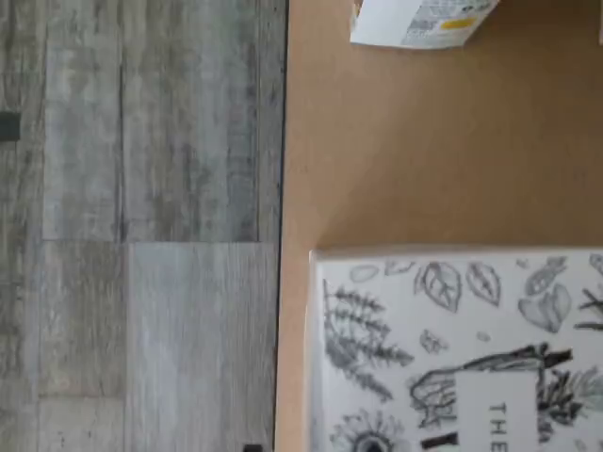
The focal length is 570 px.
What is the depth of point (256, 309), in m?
0.361
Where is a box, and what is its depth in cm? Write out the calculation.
Position in the image: (411, 24)
Edges: (351, 24), (479, 24)
Span in pixels = 479 - 351 = 128 px
Real span ≈ 5.8 cm
Depth = focal length · real span / span in pixels = 570 · 5.8 / 128 = 25.8 cm
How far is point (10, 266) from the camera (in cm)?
35.7
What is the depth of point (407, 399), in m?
0.106
